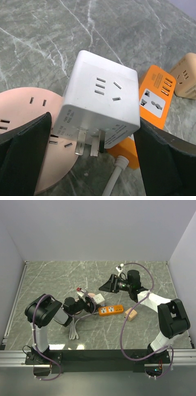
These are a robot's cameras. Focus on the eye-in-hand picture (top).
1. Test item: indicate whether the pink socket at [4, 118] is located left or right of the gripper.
left
